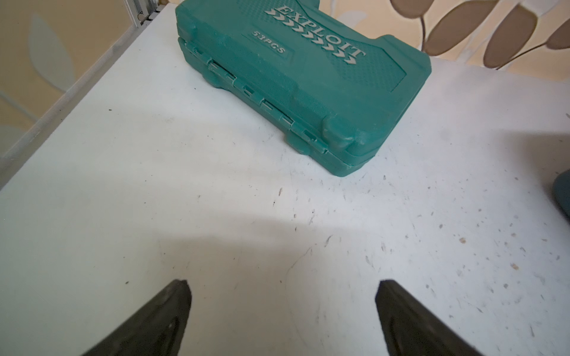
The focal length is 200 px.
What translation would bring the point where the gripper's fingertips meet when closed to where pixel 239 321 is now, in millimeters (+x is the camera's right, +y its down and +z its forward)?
(-28, 34, 29)

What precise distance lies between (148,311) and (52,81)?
0.31m

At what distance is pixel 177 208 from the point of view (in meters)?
0.15

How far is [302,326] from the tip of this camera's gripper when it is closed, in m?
0.05

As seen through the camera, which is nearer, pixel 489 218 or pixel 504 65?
pixel 489 218

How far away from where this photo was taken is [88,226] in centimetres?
13.8

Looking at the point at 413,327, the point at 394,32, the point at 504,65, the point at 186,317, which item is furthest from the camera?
the point at 504,65

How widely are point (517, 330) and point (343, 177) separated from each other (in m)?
0.16

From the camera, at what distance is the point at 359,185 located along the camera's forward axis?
0.623ft

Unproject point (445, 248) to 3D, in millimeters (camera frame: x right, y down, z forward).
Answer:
(138, 58, 170)

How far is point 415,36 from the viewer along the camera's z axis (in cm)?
36.3

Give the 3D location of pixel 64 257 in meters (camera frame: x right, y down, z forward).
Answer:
(-0.140, 0.049, 0.127)

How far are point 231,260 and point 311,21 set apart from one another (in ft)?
0.81

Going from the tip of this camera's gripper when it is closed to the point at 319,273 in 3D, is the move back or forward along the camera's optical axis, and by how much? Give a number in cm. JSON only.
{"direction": "forward", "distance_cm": 5.0}

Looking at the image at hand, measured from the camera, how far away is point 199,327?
0.393 ft

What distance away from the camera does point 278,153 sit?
195 mm

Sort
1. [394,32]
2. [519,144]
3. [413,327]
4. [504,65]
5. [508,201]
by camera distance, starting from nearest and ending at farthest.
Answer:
[413,327] → [508,201] → [519,144] → [394,32] → [504,65]

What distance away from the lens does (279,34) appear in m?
0.20

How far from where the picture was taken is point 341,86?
0.17 metres

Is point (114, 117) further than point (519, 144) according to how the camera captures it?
No

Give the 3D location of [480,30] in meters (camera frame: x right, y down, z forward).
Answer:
(0.347, -0.241, 0.351)

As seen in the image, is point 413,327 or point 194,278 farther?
point 194,278

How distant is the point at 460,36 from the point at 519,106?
0.497 ft

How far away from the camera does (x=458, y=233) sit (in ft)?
0.59

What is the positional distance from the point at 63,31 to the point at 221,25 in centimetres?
21.2

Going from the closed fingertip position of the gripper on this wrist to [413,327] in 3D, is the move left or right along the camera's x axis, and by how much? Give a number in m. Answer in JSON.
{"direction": "right", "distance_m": 0.045}

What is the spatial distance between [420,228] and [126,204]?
9.53 inches
